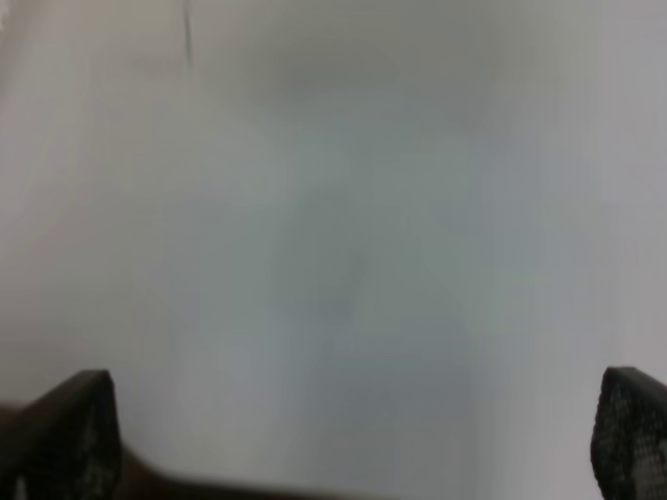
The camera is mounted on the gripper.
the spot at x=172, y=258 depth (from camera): 351 millimetres
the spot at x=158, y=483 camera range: 320 millimetres
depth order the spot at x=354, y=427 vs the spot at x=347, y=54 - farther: the spot at x=347, y=54
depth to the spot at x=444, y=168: 349 millimetres
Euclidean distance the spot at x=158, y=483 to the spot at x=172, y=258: 118 millimetres
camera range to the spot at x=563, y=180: 341 millimetres
